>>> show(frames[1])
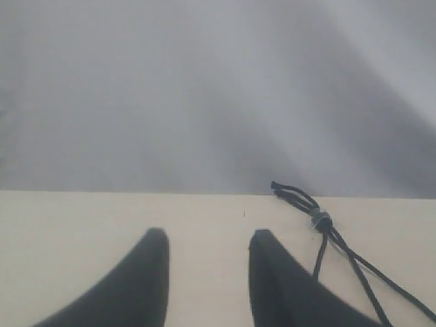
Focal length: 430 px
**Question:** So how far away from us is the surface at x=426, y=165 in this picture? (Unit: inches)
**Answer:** 37.3 inches

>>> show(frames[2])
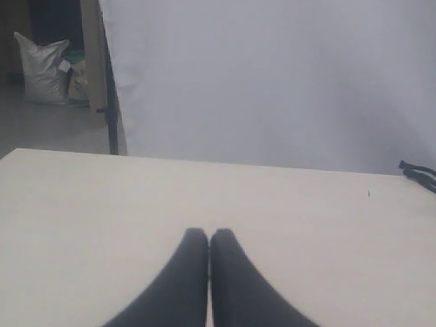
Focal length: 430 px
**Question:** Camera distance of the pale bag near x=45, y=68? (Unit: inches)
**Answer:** 114.4 inches

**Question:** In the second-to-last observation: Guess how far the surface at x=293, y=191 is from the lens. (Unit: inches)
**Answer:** 28.4 inches

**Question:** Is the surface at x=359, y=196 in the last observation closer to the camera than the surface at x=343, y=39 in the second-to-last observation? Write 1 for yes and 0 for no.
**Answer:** 1

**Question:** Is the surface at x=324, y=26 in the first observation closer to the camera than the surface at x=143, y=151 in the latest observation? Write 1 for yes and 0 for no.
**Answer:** 1

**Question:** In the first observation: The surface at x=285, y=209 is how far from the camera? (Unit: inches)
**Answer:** 26.7 inches

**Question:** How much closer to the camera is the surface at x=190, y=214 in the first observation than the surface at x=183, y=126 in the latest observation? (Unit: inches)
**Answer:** 9.7 inches

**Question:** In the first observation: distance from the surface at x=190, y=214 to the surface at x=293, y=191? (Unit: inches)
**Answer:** 7.5 inches

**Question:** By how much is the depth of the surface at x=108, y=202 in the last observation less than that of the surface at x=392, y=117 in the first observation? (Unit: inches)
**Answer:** 12.6 inches

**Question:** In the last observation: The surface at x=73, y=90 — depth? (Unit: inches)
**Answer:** 116.3 inches

